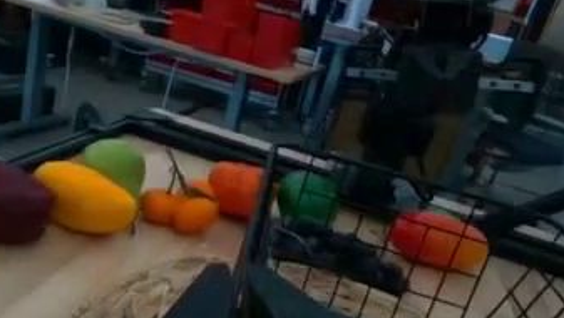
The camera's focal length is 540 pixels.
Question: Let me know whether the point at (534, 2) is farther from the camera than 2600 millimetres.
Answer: Yes.

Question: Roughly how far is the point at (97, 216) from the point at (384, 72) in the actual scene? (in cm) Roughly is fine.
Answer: About 32 centimetres.

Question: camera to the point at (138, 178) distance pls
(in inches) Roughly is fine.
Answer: 21 inches.

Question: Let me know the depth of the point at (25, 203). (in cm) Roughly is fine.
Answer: Its depth is about 41 centimetres.

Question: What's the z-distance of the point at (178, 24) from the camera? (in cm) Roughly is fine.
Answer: The depth is 228 centimetres.

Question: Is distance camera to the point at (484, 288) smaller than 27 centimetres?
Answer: No.

